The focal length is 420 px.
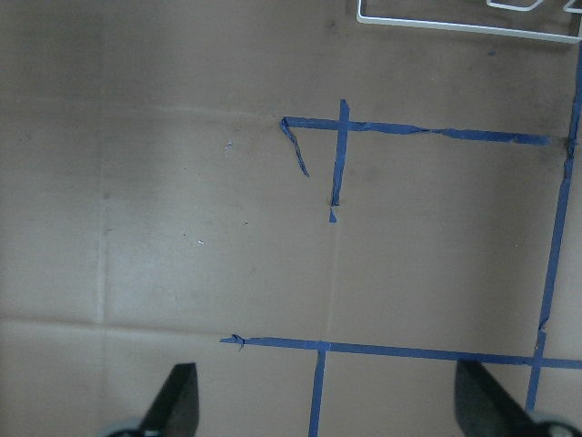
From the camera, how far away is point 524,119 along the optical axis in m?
0.44

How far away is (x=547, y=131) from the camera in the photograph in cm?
43.8

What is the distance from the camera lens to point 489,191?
1.465ft

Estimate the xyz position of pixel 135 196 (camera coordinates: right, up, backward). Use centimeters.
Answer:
(-16.8, 2.4, -45.2)

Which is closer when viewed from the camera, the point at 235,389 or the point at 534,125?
the point at 534,125

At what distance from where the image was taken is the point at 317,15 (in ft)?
1.40

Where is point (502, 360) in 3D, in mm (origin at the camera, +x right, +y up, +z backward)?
(233, -158, -470)

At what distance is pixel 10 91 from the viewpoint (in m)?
0.44

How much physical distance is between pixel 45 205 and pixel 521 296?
1.720 ft

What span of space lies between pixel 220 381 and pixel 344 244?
208mm

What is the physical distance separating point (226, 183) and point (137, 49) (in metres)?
0.16

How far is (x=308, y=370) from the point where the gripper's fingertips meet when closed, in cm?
33.3

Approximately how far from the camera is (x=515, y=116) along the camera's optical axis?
17.18 inches

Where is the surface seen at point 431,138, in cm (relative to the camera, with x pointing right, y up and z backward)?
(14.4, 8.3, -44.0)

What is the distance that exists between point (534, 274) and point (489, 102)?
0.19 metres

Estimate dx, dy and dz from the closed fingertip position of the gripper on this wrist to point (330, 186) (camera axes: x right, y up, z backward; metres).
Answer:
(0.028, 0.092, -0.288)

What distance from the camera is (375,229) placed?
1.486 ft

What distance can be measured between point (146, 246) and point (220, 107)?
0.17m

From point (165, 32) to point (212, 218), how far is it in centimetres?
19.5

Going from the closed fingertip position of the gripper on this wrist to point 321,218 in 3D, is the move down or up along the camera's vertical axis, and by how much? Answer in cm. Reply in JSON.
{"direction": "up", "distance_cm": 5.8}

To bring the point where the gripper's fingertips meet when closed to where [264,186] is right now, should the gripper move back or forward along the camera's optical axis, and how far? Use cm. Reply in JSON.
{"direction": "forward", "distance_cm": 28.9}

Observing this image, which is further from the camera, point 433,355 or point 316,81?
point 433,355

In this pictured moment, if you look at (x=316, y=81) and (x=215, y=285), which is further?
(x=215, y=285)

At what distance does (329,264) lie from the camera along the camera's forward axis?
45.8cm

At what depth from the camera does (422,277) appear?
45.9cm
